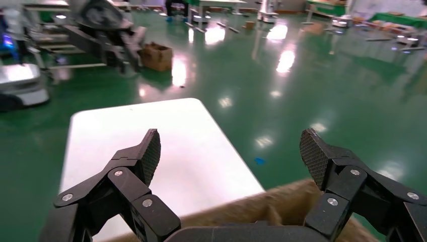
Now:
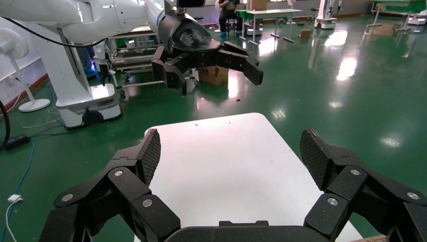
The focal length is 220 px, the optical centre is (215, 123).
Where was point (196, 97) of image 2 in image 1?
[138, 83]
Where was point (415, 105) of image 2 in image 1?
[334, 96]
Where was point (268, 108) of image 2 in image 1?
[213, 95]
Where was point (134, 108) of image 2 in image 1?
[65, 93]
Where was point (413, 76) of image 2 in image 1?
[334, 71]
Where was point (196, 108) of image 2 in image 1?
[138, 94]
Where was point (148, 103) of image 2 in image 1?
[83, 87]
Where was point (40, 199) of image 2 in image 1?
out of view
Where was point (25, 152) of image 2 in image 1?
out of view
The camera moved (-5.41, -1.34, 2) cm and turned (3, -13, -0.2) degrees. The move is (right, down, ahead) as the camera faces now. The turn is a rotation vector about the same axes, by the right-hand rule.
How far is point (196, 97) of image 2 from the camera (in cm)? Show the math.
Same point in image 1: (138, 83)
Lens distortion: small
Without the rotation = (138, 83) rotated by (-3, 13, 0.2) degrees = (191, 96)
Disparity in x = 191 - 196 = -5 px, too small to triangulate
Estimated depth ≈ 233.3 cm
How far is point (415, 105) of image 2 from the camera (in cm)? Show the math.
Same point in image 1: (334, 96)
Lens distortion: small
Without the rotation = (334, 96) rotated by (-3, 13, 0.2) degrees = (408, 105)
Disparity in x = 408 - 415 = -7 px, too small to triangulate
Estimated depth ≈ 197.3 cm
